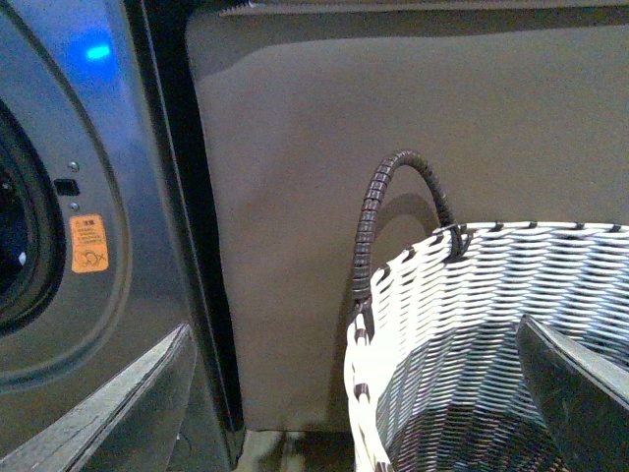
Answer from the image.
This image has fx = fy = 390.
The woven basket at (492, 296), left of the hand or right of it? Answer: I'd say right.
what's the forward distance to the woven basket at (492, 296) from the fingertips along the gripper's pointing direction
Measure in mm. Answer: 187 millimeters more.
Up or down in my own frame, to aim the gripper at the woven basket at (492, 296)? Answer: It's down.
